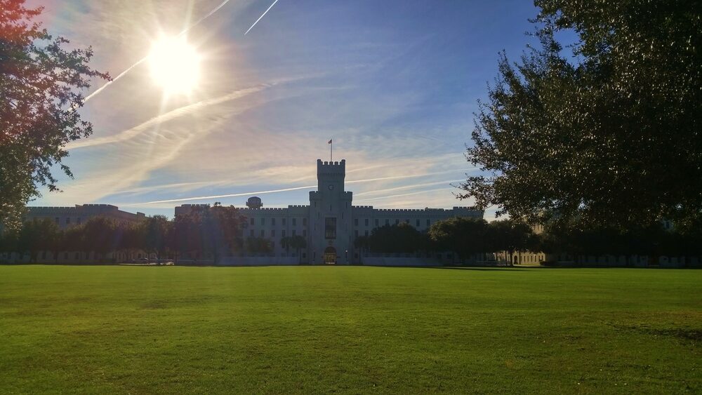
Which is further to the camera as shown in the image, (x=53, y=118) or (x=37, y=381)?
(x=53, y=118)

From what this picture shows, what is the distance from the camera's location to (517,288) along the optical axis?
29.5m

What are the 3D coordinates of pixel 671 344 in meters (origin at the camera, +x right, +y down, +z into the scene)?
(7.33, 3.37, 12.34)

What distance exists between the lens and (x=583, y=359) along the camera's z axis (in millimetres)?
10695

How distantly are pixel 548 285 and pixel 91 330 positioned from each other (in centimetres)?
2664

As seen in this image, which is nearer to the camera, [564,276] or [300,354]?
[300,354]

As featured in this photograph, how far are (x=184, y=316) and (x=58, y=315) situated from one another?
3.80 m

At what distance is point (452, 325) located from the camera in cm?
1438

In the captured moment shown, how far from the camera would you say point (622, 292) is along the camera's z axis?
1046 inches

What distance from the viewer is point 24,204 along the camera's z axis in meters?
19.9

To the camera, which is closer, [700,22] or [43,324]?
[700,22]

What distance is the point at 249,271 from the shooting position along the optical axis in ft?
185

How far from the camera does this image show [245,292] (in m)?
25.0

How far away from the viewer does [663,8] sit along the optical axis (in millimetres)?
10781

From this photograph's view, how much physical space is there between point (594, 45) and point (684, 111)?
403cm

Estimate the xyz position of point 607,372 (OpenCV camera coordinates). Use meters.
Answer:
(4.63, 3.15, 9.73)

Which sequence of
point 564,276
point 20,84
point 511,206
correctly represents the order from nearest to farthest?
point 20,84, point 511,206, point 564,276

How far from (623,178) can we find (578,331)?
4.33 metres

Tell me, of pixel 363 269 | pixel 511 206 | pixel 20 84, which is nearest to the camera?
pixel 20 84

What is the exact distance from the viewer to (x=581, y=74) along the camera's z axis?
1380cm

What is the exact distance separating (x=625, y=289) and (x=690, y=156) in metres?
20.9

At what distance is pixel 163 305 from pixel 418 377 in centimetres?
1260

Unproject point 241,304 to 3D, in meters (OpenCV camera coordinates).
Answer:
(-3.92, 3.83, 19.25)
